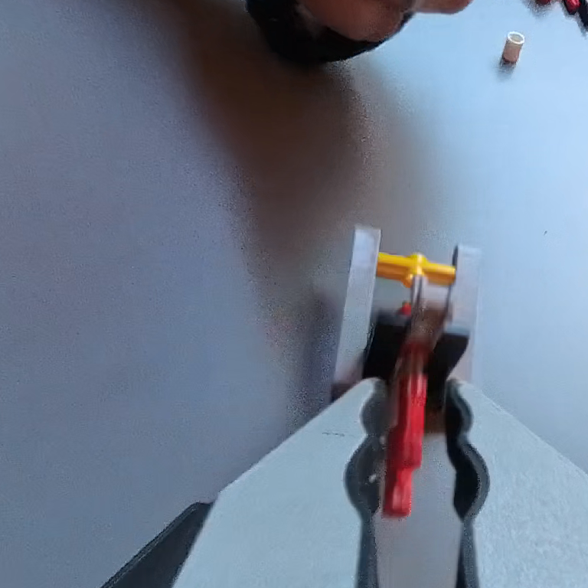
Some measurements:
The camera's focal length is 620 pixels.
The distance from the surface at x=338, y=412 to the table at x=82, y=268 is twelve centimetres.
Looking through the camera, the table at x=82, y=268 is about twenty-one centimetres away.
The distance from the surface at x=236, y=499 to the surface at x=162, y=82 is twenty centimetres.
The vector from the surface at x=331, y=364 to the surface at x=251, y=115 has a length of eleven centimetres.
